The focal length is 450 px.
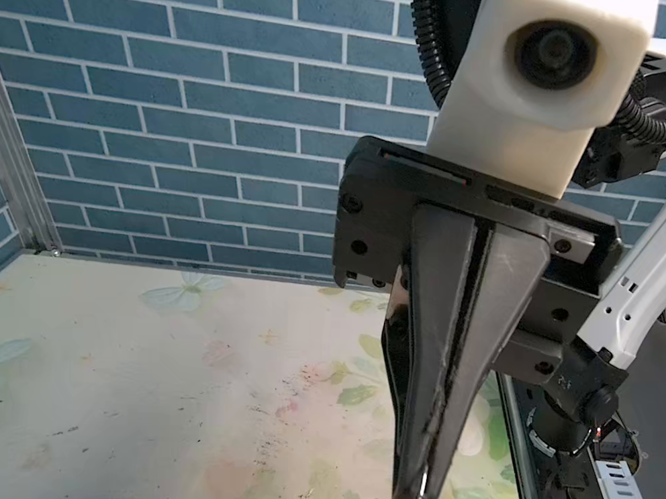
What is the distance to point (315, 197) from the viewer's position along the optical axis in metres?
0.738

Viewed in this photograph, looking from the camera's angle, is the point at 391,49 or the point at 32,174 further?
the point at 32,174

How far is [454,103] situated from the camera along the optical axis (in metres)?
0.137

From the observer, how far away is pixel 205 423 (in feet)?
1.743

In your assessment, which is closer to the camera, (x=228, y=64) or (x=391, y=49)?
(x=391, y=49)

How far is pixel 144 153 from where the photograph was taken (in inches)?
29.53

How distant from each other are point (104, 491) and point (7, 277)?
15.77 inches

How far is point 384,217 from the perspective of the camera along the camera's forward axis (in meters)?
0.152

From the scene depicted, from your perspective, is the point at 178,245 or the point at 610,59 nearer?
the point at 610,59

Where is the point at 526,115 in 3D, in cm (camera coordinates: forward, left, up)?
(9.6, -4.3, 2.8)

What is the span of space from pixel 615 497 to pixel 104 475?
53.4 cm

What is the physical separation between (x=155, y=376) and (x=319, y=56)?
1.407 ft

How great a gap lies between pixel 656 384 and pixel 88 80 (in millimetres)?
880

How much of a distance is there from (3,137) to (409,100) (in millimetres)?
570

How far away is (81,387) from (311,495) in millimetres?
300

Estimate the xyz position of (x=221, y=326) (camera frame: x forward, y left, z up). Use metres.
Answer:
(0.660, 0.146, -0.102)

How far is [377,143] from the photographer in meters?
0.159

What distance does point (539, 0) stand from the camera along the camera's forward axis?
0.076 meters

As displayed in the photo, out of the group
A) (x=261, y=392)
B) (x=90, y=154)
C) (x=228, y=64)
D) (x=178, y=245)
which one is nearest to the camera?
(x=261, y=392)

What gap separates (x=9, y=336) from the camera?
0.646 metres

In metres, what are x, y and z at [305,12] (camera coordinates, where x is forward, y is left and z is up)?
(0.606, 0.027, 0.275)

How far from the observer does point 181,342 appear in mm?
634

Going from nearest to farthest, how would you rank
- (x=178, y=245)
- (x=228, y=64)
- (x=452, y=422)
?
(x=452, y=422) → (x=228, y=64) → (x=178, y=245)
